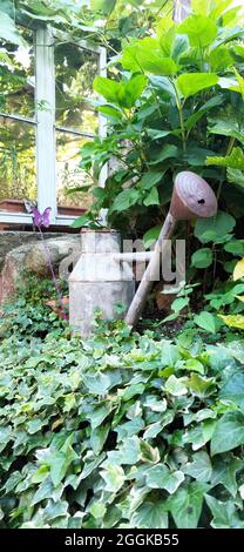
Of the two, the old watering can at <115, 266> and the glass pane at <75, 88>, which is closest to the camera?

I'd say the old watering can.

wondering how long the glass pane at <75, 88> is

About 0.36 metres, I think.

how long is the old watering can at <115, 266> actually, not in the image

Around 0.52 metres, longest side.

